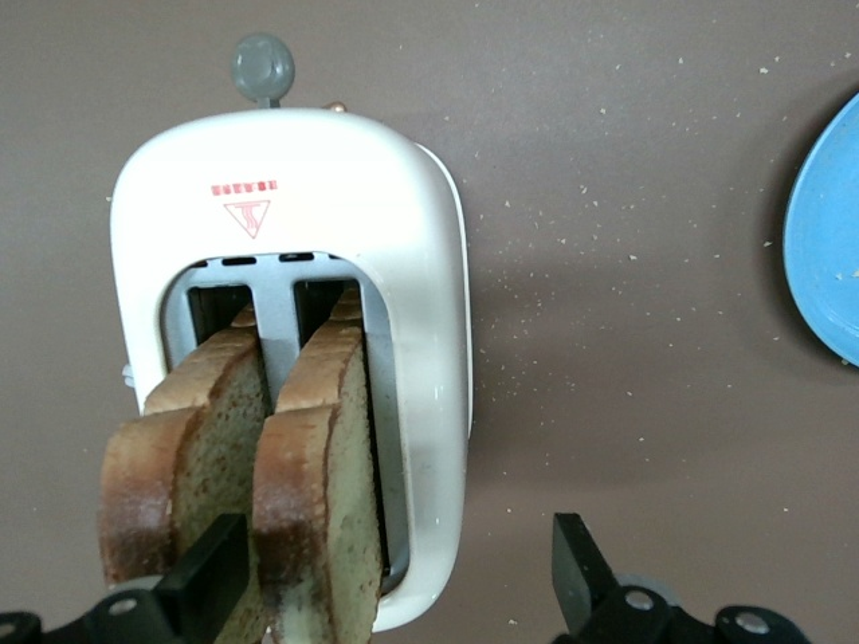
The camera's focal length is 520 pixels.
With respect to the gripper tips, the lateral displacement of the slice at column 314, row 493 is 2.0 centimetres to the left.
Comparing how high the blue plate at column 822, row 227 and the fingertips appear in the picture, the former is higher.
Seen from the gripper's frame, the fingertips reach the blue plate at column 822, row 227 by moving 24.6 centimetres to the right, 11.0 centimetres up and 15.9 centimetres forward.
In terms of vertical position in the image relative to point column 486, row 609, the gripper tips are further up.
